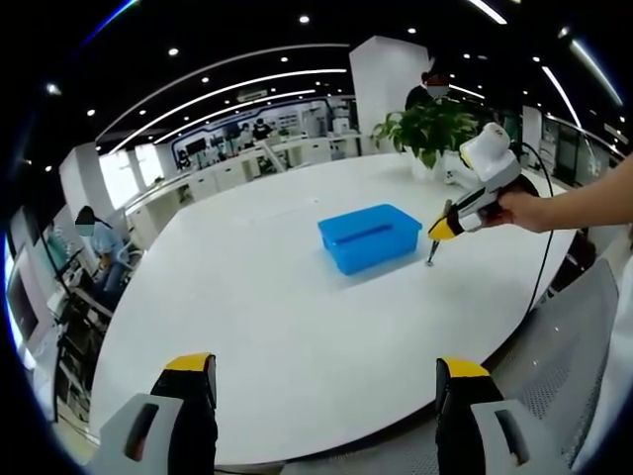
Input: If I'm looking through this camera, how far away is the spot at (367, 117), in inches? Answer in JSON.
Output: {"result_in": 112.4}
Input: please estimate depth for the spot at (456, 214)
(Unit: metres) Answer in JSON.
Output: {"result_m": 0.254}
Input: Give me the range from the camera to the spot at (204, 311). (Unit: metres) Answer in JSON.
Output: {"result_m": 0.328}
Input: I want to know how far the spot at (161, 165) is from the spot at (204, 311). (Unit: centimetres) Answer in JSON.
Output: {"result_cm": 671.7}
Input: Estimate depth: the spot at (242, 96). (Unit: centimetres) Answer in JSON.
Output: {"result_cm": 381.4}
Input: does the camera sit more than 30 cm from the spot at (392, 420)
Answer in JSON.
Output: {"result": false}
